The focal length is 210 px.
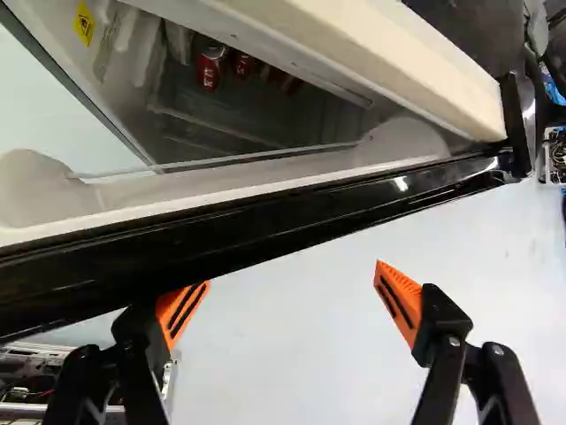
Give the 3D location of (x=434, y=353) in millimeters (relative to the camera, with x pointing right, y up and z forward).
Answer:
(69, -64, 100)

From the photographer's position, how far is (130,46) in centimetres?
28.7

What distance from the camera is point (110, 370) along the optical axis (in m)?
0.101

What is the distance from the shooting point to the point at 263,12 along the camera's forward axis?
118 mm

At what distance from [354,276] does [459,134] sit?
1.030m

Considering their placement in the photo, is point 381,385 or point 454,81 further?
point 381,385

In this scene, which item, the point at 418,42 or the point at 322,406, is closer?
the point at 418,42

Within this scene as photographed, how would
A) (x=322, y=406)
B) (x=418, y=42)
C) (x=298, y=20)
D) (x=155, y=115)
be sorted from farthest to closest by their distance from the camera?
(x=322, y=406) > (x=155, y=115) > (x=418, y=42) > (x=298, y=20)

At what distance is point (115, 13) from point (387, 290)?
40.9 cm

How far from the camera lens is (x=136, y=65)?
320 millimetres

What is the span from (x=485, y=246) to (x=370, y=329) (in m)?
1.208

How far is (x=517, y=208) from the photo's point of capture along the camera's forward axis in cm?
180.6

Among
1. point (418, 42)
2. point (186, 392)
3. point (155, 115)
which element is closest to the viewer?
point (418, 42)

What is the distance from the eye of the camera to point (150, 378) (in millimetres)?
89

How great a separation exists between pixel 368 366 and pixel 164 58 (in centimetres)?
153.2

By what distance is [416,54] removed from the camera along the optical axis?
14.8 centimetres

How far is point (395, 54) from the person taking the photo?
0.140 m

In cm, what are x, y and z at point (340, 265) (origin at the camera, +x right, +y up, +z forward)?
(26.0, -23.5, 110.3)

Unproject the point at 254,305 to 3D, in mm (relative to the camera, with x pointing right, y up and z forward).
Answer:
(-160, -369, 918)

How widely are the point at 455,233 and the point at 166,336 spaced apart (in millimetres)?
1819

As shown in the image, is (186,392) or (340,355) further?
(340,355)

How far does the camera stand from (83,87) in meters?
0.227

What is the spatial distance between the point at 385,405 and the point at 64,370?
1640mm
